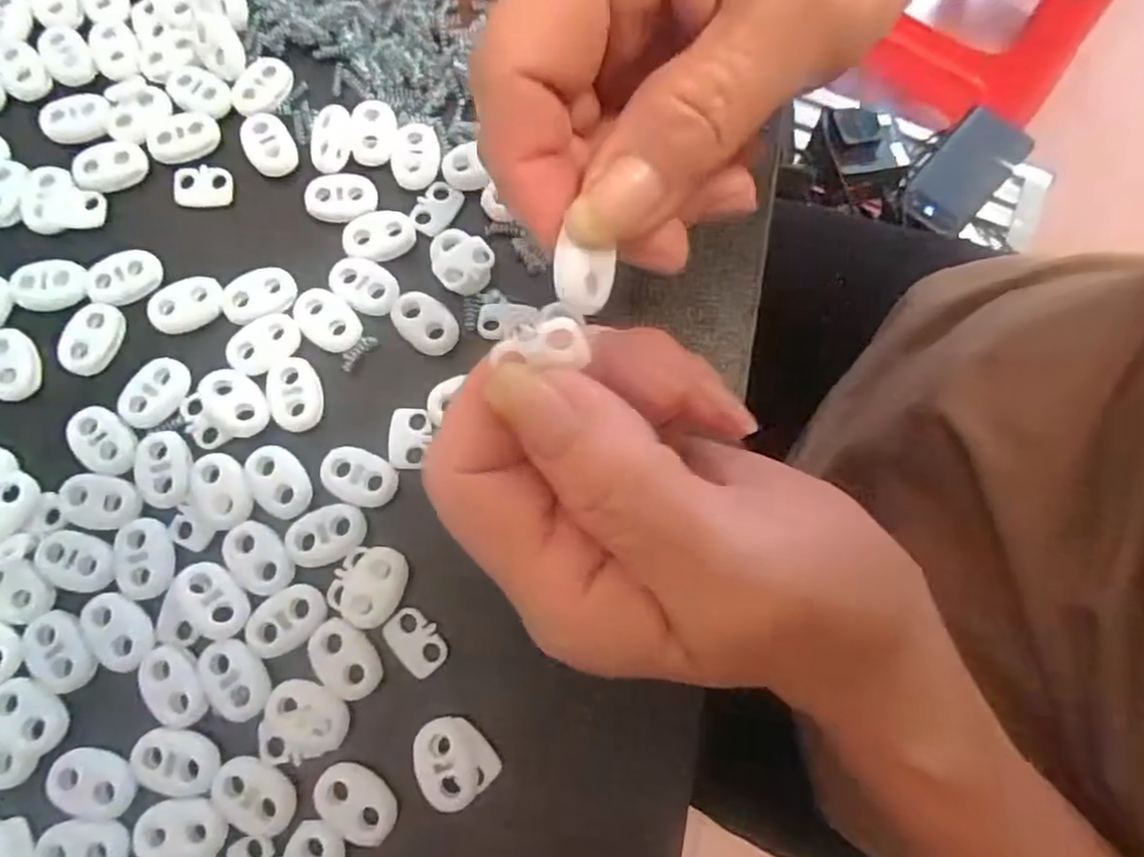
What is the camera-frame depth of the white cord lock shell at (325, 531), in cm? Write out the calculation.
Edge pixels: (286, 549), (367, 522)
Real span parallel to the image plane ~ 2.4 cm
Span in the image = sqrt((367 - 286)**2 + (549 - 522)**2) = 85 px
Focal length ~ 700 px
Distance = focal length * real span / span in the image = 700 * 2.4 / 85 = 19.8 cm
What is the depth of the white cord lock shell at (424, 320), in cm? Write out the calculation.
Edge pixels: (397, 299), (453, 347)
Real span parallel to the image plane ~ 2.3 cm
Span in the image = sqrt((453 - 397)**2 + (347 - 299)**2) = 74 px
Distance = focal length * real span / span in the image = 700 * 2.3 / 74 = 21.8 cm
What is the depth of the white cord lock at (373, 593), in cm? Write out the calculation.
Edge pixels: (369, 547), (369, 629)
Real span parallel to the image plane ~ 2.3 cm
Span in the image = 629 - 547 = 82 px
Distance = focal length * real span / span in the image = 700 * 2.3 / 82 = 19.6 cm
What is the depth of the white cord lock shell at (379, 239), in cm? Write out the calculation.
Edge pixels: (341, 236), (417, 236)
Real span parallel to the image plane ~ 2.4 cm
Span in the image = 417 - 341 = 76 px
Distance = focal length * real span / span in the image = 700 * 2.4 / 76 = 22.1 cm
